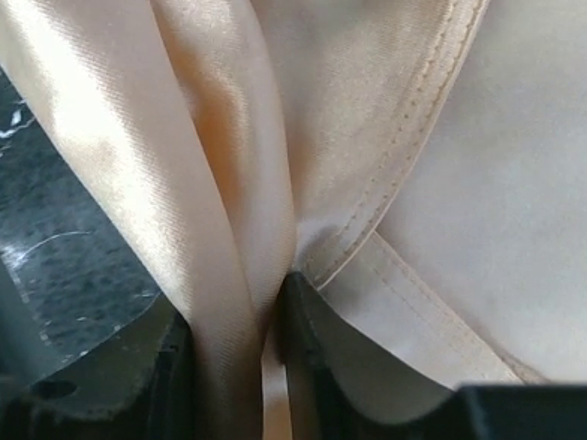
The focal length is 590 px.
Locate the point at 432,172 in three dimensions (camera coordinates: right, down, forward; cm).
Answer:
(3.3, -1.1, 14.2)

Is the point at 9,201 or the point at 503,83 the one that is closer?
the point at 503,83

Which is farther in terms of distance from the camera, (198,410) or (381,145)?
(381,145)

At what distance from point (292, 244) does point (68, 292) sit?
0.258 ft

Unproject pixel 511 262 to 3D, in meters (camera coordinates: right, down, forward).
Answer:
(0.054, 0.010, 0.149)

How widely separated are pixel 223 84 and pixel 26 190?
8.0cm

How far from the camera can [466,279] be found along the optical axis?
0.151 m

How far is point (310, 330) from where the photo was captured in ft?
0.336

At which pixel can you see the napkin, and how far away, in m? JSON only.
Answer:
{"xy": [544, 139], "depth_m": 0.140}

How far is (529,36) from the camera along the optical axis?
13.3 centimetres

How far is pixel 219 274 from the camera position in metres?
0.111

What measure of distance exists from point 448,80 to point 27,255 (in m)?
0.127

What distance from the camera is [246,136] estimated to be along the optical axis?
0.121m

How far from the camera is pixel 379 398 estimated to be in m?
0.072

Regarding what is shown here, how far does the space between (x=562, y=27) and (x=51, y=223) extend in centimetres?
14.1

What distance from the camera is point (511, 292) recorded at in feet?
0.497

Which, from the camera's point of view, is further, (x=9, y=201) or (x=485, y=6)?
(x=9, y=201)

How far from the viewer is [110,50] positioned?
3.91 inches
